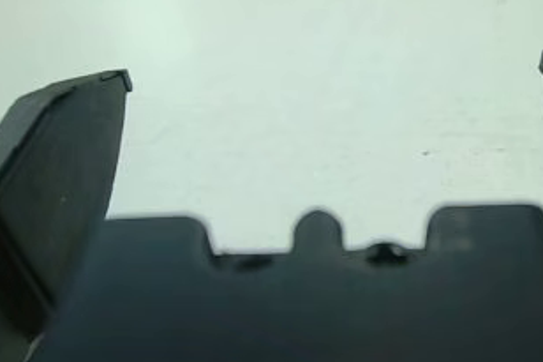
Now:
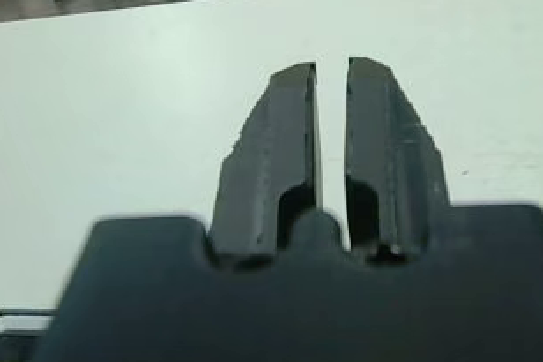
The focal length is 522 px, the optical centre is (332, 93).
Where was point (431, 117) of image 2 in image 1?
[398, 89]
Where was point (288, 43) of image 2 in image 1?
[248, 4]
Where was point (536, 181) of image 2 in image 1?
[506, 166]
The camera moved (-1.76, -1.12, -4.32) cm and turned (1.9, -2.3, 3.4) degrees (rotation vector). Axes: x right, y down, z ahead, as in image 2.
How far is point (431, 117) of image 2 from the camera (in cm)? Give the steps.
Match in image 1: (398, 89)
Lens distortion: small
Corrected for the turn = (398, 89) rotated by (-1.9, 2.3, -3.4) degrees = (420, 102)
Parallax in y = 102 − 117 = -15 px
Pixels from centre = 102 − 93 = 9 px
Depth = (focal length × move down − pixels from centre × move ahead) / parallax = (522 × (-1.12) − 9 × (-4.32)) / (-15) = (-584.64 − (-38.88)) / (-15) = -545.76 / (-15) = 36.4 cm
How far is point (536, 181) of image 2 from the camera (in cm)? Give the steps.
Match in image 1: (506, 166)
Lens distortion: small
Corrected for the turn = (506, 166) rotated by (-1.9, 2.3, -3.4) degrees = (535, 174)
Parallax in y = 174 − 181 = -7 px, too small to triangulate
Depth ≈ 29.8 cm
